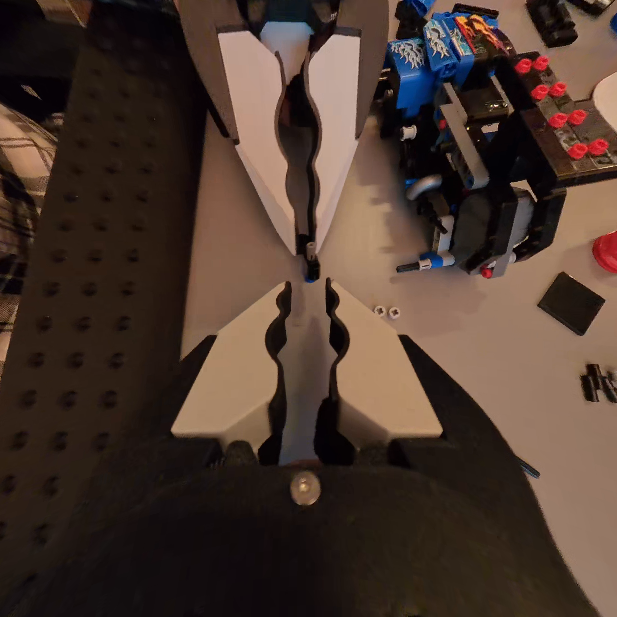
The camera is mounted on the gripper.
Relative to the camera, is the spot at (481,362) farther off than the spot at (185,27)? Return a boolean.
true
Say which is more distant from the camera: the spot at (557,112) or the spot at (124,274).
the spot at (124,274)
In the actual world, the spot at (124,274) is how far from the spot at (516,410)?
262 mm
what is distance of the spot at (455,320) to the camera
177 mm
Please give distance of the spot at (481,362) from the spot at (557,112).
133 mm
Camera-to-spot at (516,410) range?
164 mm
How far does the spot at (443,517) lie from the point of view of this shot?
46 mm
